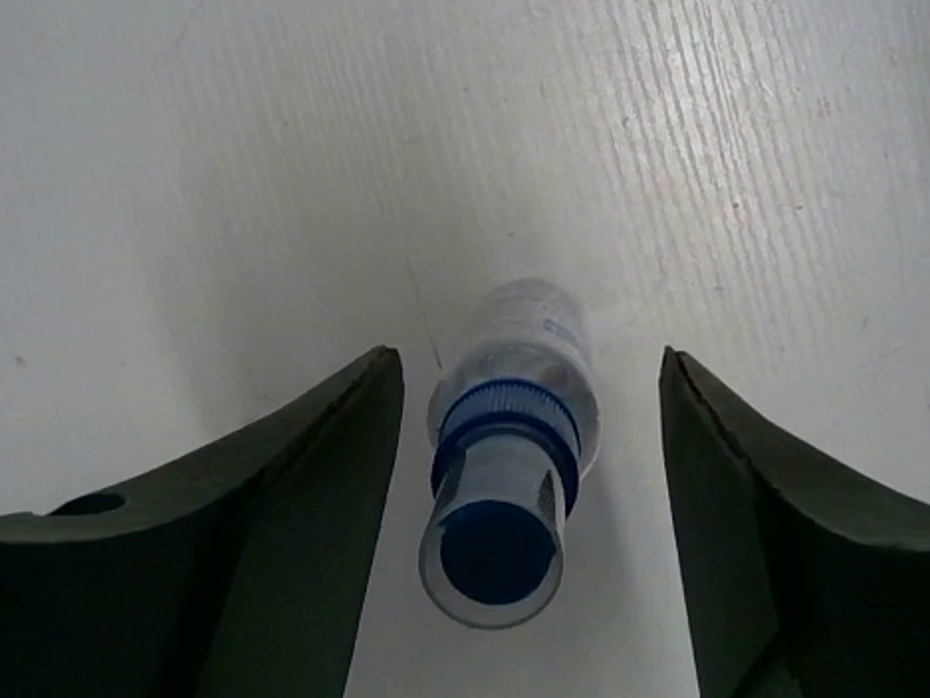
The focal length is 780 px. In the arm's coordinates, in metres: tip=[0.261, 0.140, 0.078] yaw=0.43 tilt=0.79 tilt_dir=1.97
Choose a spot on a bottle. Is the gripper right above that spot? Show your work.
Bottle: at (514, 425)
Where the gripper would land: (529, 369)
Error right in the image ~ -0.002 m
Error up in the image ~ 0.000 m
Image right, in the arm's axes = (cos(yaw), sin(yaw)) = (cos(0.43), sin(0.43)) = (0.909, 0.417)
Image up, in the arm's axes = (-sin(yaw), cos(yaw)) = (-0.417, 0.909)
Move = error right * image right + error up * image up = -0.002 * (0.909, 0.417) + 0.000 * (-0.417, 0.909) = (-0.002, -0.001) m
Goal = tip + move = (0.261, 0.140) + (-0.002, -0.001) = (0.259, 0.139) m
Length of the move = sqrt((-0.002)**2 + (-0.001)**2) = 0.002 m
Lined up (within 0.02 m)? 0.002 < 0.02, so yes
